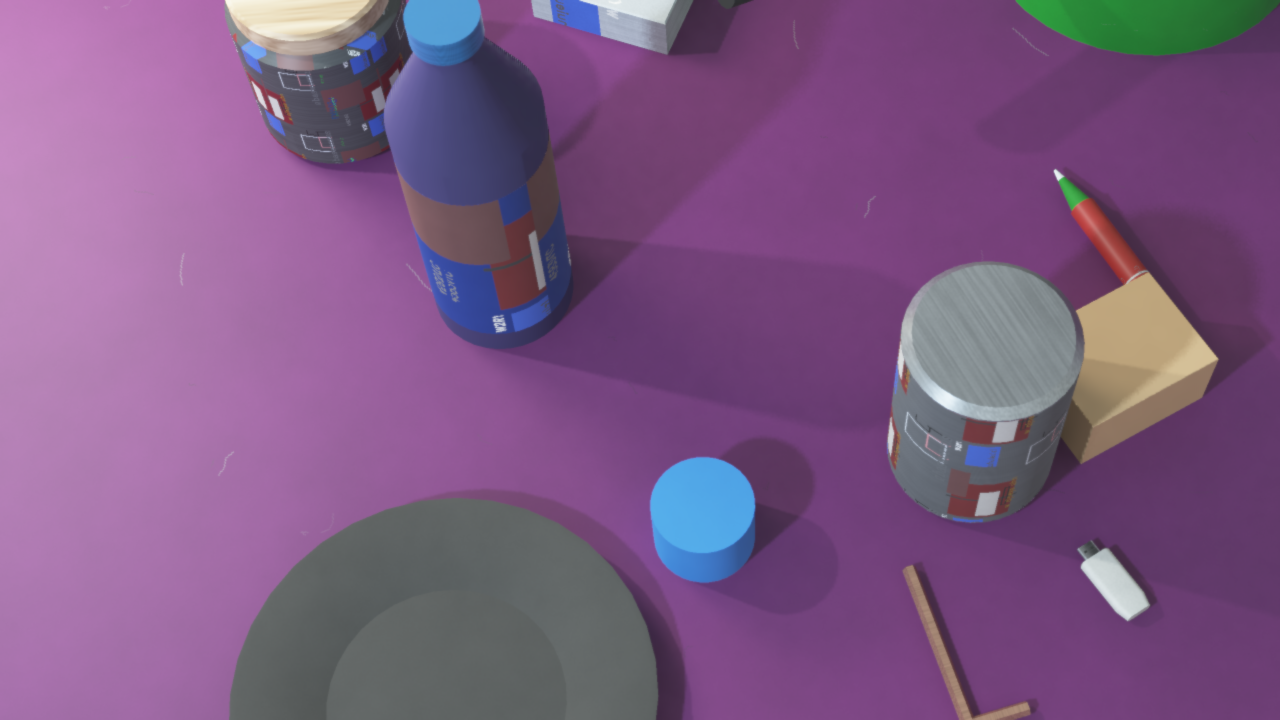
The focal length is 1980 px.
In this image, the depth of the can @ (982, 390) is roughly 31.1 inches.
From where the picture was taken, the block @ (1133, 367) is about 34.3 inches away.
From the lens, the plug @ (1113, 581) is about 33.8 inches away.
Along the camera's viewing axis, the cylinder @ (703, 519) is 33.6 inches out.
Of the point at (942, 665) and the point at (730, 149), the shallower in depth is the point at (942, 665).
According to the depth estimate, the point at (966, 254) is 37.3 inches from the camera.
